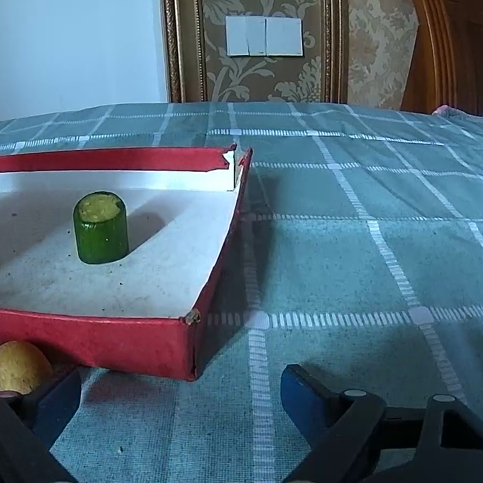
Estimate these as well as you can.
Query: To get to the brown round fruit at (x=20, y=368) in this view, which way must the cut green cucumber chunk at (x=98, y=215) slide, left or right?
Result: Left
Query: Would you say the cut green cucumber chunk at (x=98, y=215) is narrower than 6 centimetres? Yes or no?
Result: Yes
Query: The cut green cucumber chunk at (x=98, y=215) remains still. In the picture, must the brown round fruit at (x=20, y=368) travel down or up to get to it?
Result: Up
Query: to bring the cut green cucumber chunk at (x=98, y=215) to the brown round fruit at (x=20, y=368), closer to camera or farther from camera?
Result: Closer
